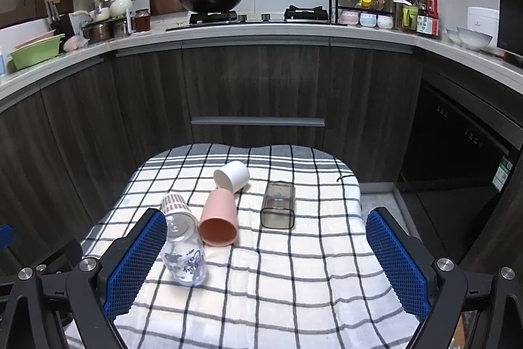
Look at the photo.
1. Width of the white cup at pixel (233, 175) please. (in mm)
79mm.
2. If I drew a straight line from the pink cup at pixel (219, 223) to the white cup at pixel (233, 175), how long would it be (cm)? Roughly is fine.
13cm.
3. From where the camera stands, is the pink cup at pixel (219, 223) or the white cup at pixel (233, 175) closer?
The pink cup.
